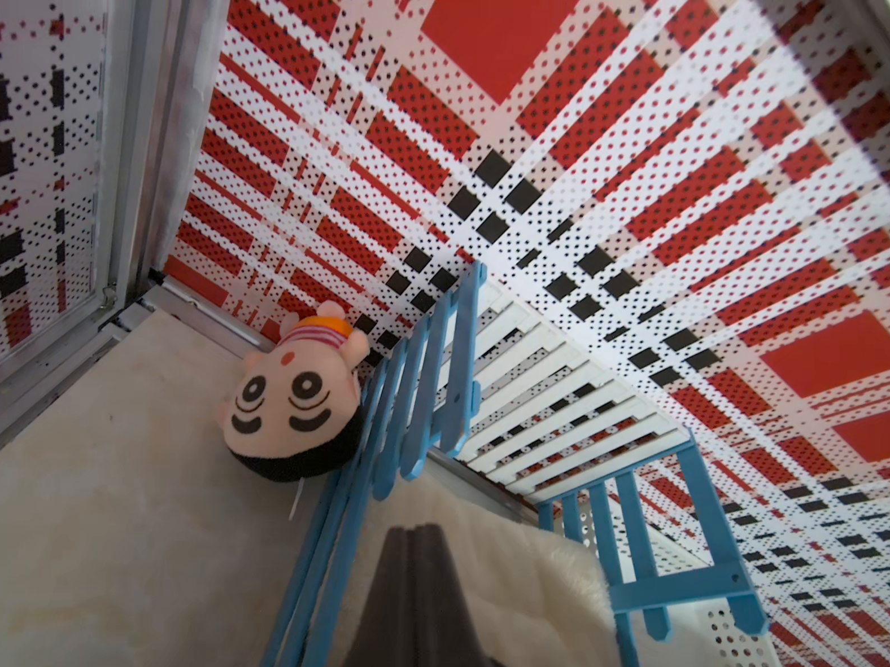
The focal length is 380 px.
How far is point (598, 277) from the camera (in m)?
0.320
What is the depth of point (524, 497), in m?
0.505
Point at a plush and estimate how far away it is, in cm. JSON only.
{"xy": [289, 419], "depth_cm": 28.4}
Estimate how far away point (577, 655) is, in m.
0.316
